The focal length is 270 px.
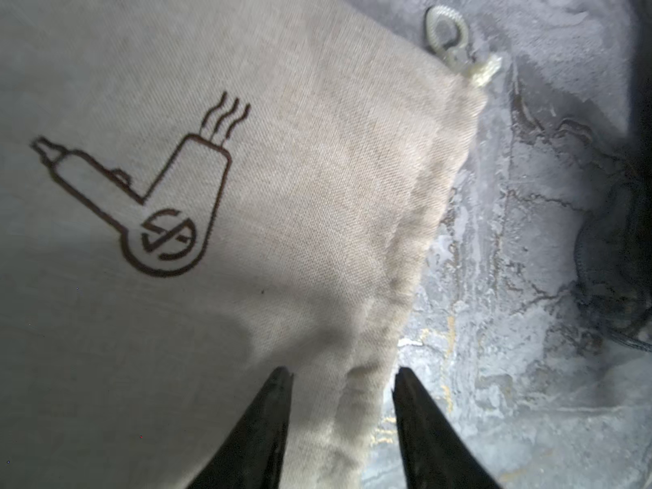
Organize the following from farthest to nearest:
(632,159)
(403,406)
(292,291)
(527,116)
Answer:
(632,159) > (527,116) > (292,291) > (403,406)

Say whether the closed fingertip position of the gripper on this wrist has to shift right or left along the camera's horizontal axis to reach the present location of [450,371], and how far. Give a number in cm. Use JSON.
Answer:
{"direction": "right", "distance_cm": 5.7}

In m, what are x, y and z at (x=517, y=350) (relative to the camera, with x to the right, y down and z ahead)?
(0.108, 0.055, 0.148)

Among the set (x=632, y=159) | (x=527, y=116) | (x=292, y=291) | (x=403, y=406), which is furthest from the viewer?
(x=632, y=159)

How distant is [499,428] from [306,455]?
0.345 ft

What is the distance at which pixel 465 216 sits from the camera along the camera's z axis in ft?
0.46

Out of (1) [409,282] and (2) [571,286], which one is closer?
(1) [409,282]

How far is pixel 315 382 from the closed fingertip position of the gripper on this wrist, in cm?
2.9

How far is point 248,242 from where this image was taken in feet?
0.38

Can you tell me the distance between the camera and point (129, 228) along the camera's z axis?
106mm

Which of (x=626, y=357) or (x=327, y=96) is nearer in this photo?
(x=327, y=96)

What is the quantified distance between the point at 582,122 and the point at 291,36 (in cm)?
18.6

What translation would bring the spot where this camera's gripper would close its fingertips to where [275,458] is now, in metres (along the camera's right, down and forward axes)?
(-0.022, 0.014, -0.011)

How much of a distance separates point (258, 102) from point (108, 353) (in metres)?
0.10

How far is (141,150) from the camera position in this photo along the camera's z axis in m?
0.11

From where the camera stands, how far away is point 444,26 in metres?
0.14

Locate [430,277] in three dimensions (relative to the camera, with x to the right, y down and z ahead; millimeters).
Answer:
(53, 15, 135)

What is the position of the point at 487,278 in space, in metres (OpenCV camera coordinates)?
(0.088, 0.017, 0.143)

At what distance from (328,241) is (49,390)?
0.353 feet

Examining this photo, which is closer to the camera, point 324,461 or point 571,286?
point 324,461

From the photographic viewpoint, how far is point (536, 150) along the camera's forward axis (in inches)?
5.99

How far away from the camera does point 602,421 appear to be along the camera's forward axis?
16.3 centimetres

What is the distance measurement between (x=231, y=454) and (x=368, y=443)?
0.278 feet

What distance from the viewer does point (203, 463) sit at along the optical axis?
4.42 inches

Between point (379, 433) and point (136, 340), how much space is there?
10.8 cm

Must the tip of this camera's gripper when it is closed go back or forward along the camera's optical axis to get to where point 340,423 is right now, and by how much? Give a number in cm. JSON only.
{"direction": "forward", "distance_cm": 2.7}

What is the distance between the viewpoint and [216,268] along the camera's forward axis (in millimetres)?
113
